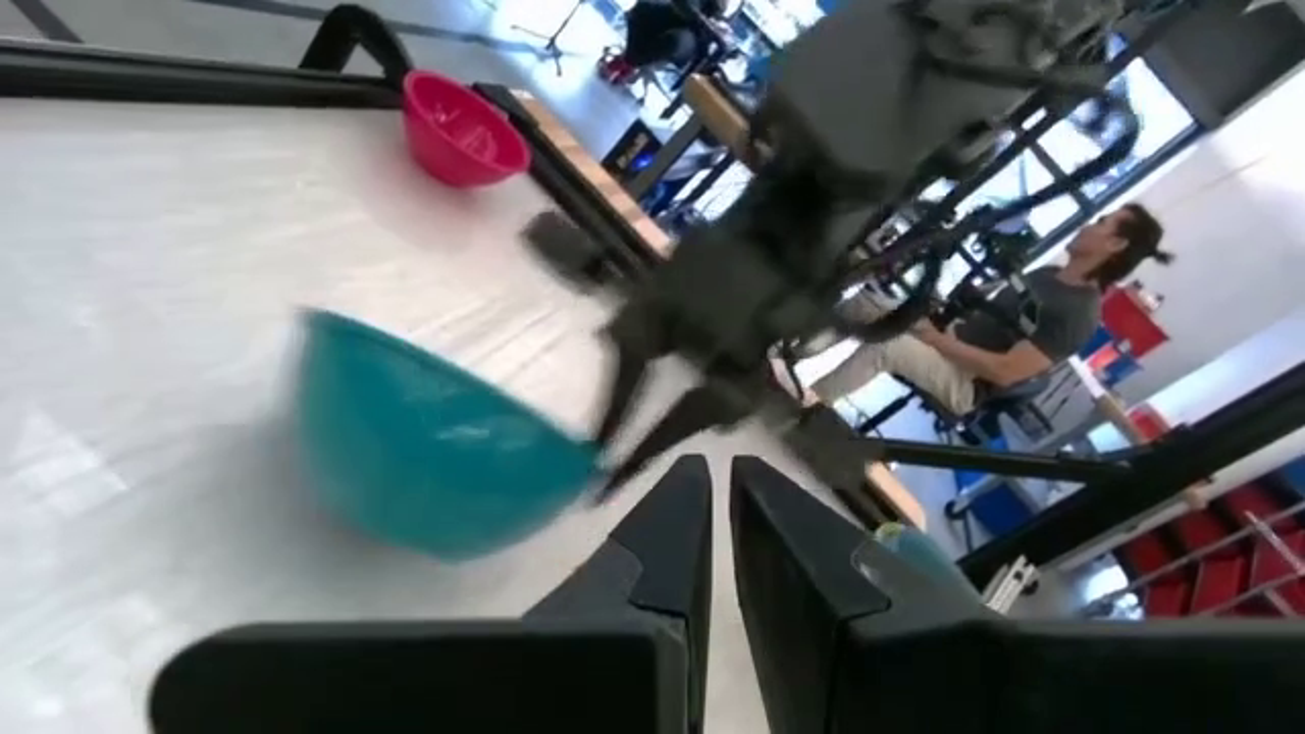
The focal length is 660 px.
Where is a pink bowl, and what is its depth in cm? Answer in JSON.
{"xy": [451, 155], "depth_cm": 54.9}
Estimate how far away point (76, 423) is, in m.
0.260
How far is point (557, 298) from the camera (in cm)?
60.9
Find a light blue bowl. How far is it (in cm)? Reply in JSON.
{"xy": [445, 467], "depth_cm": 24.3}
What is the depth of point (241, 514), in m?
0.282
